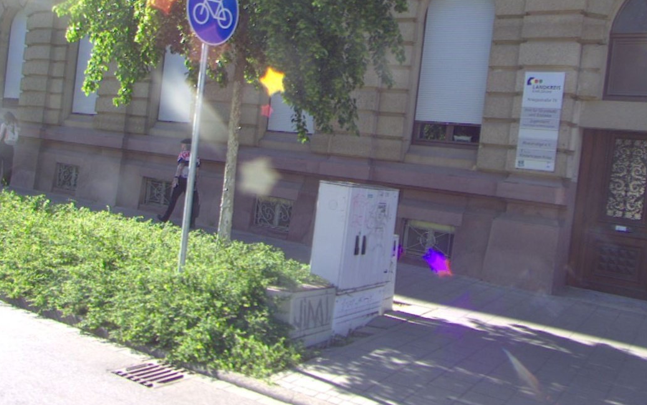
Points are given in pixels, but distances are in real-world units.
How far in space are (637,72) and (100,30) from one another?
767cm

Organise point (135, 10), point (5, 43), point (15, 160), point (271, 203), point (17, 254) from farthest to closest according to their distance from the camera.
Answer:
point (5, 43)
point (15, 160)
point (271, 203)
point (17, 254)
point (135, 10)

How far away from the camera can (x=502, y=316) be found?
25.0 feet

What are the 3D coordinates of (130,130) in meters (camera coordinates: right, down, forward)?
(-4.65, -1.68, 14.79)

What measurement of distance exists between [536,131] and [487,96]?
1.11m

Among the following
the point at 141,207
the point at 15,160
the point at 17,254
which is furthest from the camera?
the point at 15,160

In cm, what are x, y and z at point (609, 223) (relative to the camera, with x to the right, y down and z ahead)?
(447, 32, 959)

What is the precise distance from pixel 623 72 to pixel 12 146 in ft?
46.7

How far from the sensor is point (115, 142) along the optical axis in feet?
48.3

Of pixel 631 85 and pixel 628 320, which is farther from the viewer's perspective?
pixel 631 85

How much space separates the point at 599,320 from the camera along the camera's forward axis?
26.0 ft

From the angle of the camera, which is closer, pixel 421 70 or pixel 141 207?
pixel 421 70

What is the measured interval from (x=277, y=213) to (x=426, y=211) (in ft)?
11.0

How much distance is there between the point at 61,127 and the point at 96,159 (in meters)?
1.93

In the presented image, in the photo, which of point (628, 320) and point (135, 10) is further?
point (628, 320)

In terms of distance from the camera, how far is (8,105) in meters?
18.5

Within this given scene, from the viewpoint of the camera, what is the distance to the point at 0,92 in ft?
59.8

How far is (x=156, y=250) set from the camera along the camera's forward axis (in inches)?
268

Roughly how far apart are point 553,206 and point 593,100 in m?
1.68

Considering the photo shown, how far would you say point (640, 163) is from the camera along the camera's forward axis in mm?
9411

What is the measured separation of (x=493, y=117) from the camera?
33.1ft

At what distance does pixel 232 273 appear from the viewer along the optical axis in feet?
20.2

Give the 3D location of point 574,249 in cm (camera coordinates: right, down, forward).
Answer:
(403, 72, 987)
